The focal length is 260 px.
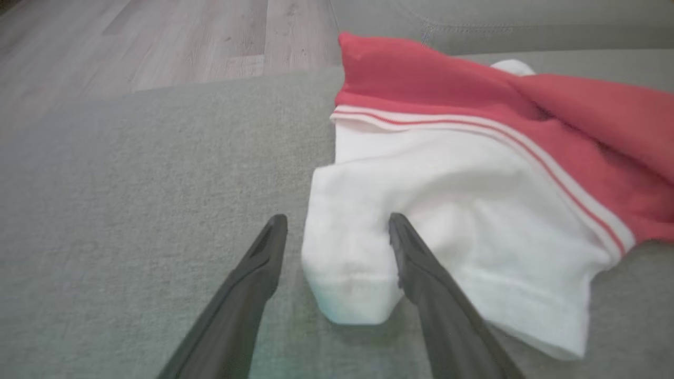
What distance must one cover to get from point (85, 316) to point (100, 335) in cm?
1.6

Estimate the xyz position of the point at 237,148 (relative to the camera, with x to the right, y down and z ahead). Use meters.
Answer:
(-0.070, -0.038, 0.177)

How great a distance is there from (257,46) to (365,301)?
1159 millimetres

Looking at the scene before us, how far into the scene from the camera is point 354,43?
15.0 cm

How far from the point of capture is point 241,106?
0.20 m

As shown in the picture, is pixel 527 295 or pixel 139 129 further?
pixel 139 129

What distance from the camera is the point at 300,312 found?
11.8 centimetres

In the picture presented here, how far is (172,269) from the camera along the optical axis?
0.13m

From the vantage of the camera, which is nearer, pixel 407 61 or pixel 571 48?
pixel 407 61

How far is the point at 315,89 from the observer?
0.21 metres

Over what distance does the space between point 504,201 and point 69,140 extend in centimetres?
30.4

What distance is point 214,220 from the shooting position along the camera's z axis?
0.15 metres

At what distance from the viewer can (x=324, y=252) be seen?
0.328 feet

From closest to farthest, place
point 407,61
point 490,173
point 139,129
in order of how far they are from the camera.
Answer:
point 490,173
point 407,61
point 139,129

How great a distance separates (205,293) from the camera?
0.406 feet

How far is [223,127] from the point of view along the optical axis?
190 mm

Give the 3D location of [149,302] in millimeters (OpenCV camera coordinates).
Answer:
(-92, 49, 123)

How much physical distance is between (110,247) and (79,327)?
42mm

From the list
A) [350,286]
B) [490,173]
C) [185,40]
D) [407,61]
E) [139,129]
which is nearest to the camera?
[350,286]

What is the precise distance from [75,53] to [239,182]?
1.47m

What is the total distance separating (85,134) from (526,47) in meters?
0.56

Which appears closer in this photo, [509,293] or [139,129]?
[509,293]

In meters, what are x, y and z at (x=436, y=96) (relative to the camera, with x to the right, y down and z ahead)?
(0.059, -0.063, 0.152)
